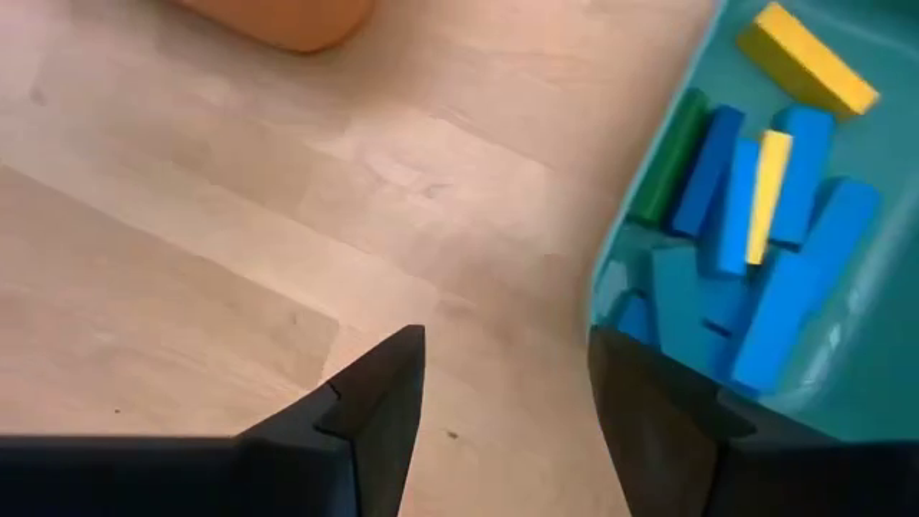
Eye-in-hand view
**How far should you strafe to line up with the long blues @ [783, 287]? Round it.**
16 centimeters to the right.

**After a 6 centimeters push forward along its pointing axis, is the end effector still shy of the long blues @ [783, 287]?**
Yes.

